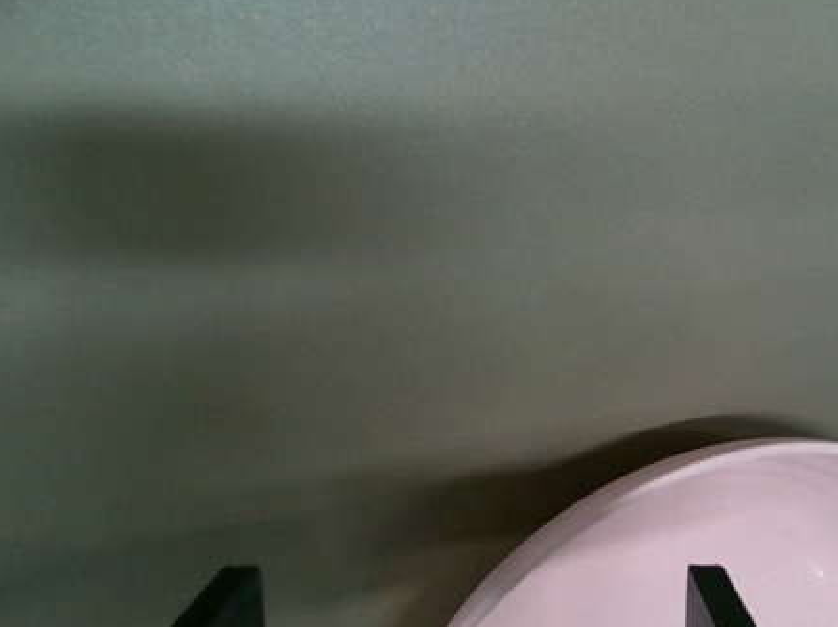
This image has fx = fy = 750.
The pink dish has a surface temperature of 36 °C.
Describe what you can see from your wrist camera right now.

I'm looking at a dull grey-green surface with soft, blurry shadows across it. Part of a pale pink, round dish with a raised rim enters the view at the lower right. The dark tips of my two gripper fingers show along the bottom edge.

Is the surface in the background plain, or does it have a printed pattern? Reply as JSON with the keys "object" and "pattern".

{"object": "background surface", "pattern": "plain"}

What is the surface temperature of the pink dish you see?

36 °C

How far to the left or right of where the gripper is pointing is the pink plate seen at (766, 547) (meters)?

Right: 0.084 meters.

